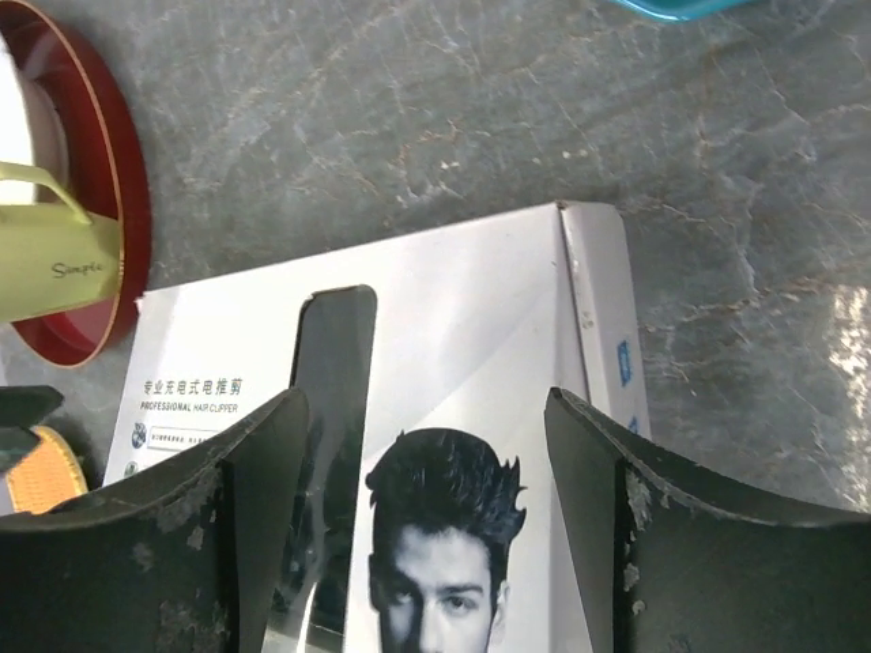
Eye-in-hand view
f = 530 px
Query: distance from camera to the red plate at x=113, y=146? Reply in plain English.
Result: Roughly 37 cm.
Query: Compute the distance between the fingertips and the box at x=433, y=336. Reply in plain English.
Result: The box at x=433, y=336 is 4 cm away.
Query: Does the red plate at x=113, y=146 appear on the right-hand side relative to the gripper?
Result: nope
